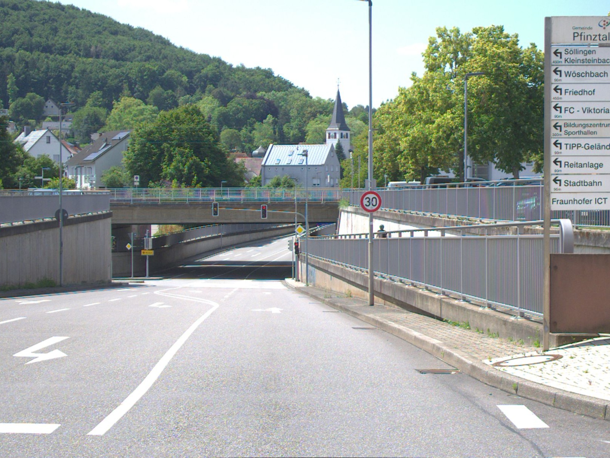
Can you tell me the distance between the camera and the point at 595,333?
1455 cm

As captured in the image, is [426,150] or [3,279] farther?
[426,150]

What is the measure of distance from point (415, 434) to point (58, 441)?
2.69 metres

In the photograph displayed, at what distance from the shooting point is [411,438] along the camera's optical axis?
9920 mm

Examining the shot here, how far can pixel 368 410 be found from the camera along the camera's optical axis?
453 inches

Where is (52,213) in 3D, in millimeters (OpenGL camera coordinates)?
(-10862, 656, -56297)

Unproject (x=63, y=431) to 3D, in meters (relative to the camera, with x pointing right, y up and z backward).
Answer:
(-1.83, -1.52, -9.88)

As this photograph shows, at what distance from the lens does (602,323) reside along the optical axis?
14.5 meters

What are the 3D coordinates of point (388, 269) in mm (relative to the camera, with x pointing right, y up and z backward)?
(2447, -1173, -38294)

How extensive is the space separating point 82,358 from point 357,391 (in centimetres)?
444

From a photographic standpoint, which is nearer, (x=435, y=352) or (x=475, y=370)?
(x=475, y=370)

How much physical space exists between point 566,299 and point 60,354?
6.43m

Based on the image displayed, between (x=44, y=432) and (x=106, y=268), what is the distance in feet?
216

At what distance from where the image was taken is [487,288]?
2105 centimetres

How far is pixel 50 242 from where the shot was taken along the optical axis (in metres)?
55.5

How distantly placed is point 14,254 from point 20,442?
39062 mm

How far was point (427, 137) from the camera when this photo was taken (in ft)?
203

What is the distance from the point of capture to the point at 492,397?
41.2ft

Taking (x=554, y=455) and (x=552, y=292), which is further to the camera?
(x=552, y=292)

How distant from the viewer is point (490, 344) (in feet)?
56.8

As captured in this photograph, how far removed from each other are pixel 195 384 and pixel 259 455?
4.57m

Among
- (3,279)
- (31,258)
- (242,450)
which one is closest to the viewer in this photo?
(242,450)

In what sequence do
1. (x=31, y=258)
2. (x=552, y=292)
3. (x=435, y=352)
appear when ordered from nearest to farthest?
(x=552, y=292) → (x=435, y=352) → (x=31, y=258)
